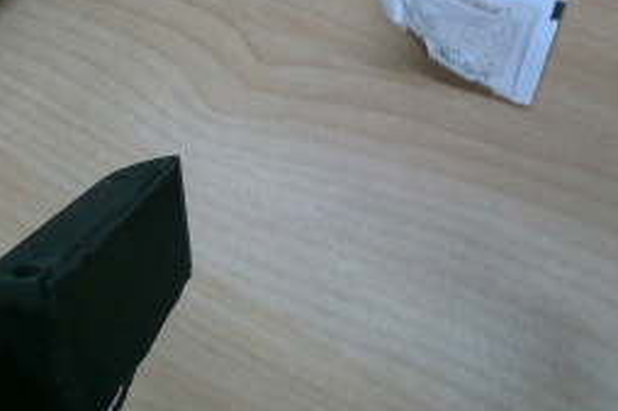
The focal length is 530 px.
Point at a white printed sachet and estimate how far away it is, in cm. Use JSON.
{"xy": [485, 25], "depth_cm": 18.4}
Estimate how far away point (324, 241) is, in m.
0.16
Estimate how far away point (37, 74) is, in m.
0.20
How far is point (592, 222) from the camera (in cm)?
15.1
